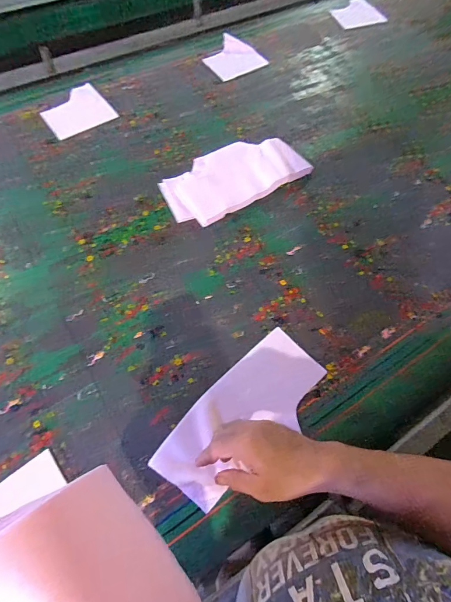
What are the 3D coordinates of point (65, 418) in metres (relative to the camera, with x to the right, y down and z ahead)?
(-0.267, 0.197, 0.581)

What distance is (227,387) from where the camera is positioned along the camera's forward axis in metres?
0.593

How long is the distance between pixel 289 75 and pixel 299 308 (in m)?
0.773

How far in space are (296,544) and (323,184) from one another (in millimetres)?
738

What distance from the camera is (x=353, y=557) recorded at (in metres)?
0.335

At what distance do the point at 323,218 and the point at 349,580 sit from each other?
2.205 ft

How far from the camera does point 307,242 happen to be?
76.5cm

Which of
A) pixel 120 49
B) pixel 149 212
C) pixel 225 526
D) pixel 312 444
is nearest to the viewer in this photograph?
pixel 312 444

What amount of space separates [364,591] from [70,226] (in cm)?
77.0

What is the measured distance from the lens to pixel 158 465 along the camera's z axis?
541 mm

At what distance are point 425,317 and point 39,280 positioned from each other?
0.768 meters

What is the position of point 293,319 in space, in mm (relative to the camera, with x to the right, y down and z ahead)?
(132, 37, 673)

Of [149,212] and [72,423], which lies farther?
[149,212]

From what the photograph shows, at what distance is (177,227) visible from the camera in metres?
0.769

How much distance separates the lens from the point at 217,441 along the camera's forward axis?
416 mm

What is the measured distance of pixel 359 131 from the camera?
3.074 feet

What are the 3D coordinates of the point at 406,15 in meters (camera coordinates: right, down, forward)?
(0.608, -0.952, 1.196)

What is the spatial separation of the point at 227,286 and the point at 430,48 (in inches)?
41.60

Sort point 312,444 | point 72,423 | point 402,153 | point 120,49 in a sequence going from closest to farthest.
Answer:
point 312,444 < point 72,423 < point 402,153 < point 120,49

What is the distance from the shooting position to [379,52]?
1.122 meters

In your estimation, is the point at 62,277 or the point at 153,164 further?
the point at 153,164

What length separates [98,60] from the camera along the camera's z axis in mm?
1107

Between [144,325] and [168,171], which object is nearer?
[144,325]
